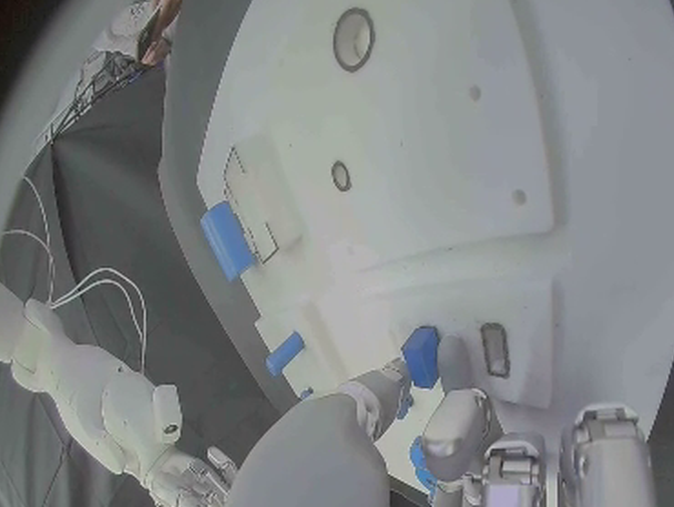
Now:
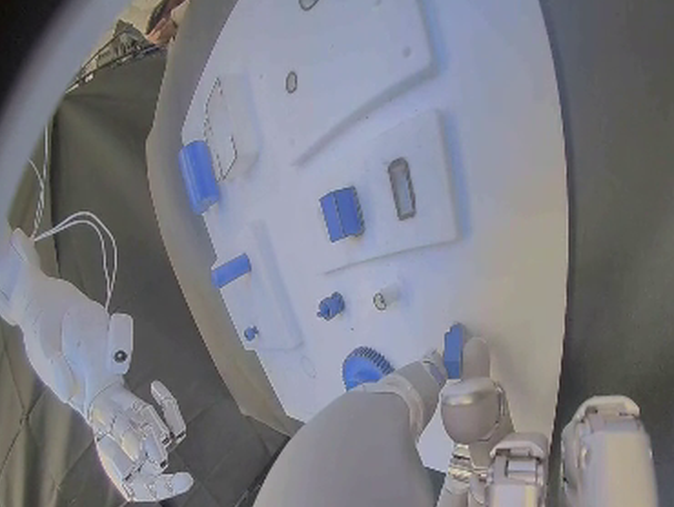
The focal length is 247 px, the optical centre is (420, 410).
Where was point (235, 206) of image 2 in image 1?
[278, 277]
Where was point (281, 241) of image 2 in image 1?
[339, 329]
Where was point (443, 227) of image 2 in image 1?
[536, 396]
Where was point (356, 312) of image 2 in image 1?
[428, 411]
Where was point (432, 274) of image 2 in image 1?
[515, 414]
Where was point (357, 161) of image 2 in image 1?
[442, 302]
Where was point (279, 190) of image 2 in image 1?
[334, 284]
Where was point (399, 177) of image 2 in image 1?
[495, 340]
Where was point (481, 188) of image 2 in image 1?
[580, 369]
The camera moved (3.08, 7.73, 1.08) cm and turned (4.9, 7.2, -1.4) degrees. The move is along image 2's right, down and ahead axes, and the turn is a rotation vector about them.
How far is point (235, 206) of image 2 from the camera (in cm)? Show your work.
Match in image 1: (278, 277)
Lens distortion: too large to triangulate
Depth by eye ≈ 17.7 cm
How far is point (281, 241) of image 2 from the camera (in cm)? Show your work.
Match in image 1: (339, 329)
Lens distortion: too large to triangulate
Depth by eye ≈ 17.4 cm
